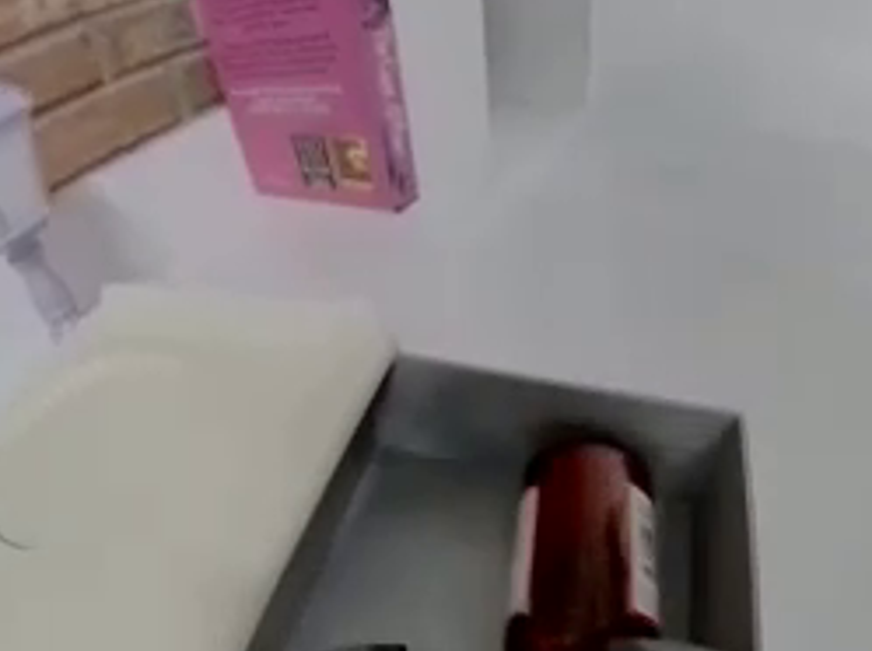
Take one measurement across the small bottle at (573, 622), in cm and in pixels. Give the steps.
Real span ≈ 4.1 cm
Opposite edges: (510, 616), (657, 631)
Apparent span = √((657 − 510)² + (631 − 616)²) = 148 px
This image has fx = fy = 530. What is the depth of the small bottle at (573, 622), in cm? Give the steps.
Depth = focal length × real span ÷ apparent span = 530 × 4.1 ÷ 148 = 14.7 cm
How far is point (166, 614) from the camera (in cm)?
11.4
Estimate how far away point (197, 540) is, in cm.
12.9
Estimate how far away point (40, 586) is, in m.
0.115
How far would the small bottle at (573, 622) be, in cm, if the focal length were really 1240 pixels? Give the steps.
Depth = focal length × real span ÷ apparent span = 1240 × 4.1 ÷ 148 = 34.4 cm
